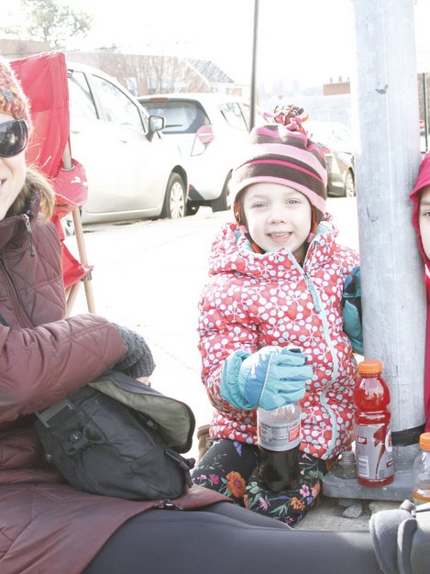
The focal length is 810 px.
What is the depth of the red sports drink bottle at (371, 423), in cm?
247.7
